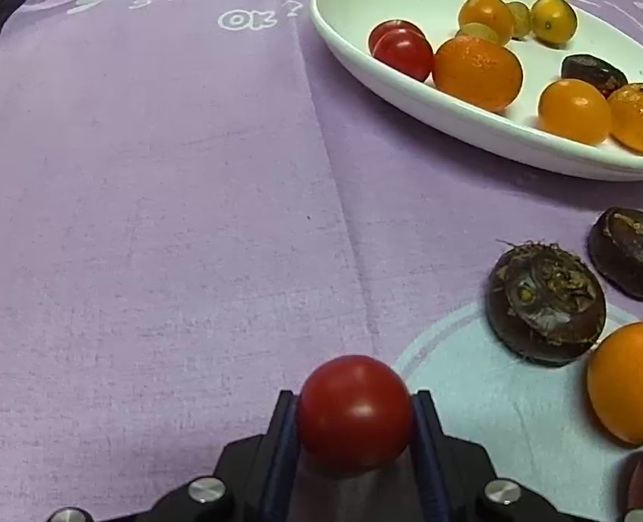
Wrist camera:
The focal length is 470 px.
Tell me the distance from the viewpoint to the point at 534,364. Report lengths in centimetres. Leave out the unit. 13.7
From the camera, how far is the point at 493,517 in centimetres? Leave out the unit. 6.9
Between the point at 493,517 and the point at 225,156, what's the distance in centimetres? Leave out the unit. 16.4
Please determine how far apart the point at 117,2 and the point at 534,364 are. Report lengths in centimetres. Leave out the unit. 37.5
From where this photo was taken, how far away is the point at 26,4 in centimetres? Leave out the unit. 35.1
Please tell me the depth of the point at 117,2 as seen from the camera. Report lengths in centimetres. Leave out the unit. 30.6
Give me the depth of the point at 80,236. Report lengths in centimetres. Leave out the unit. 16.0
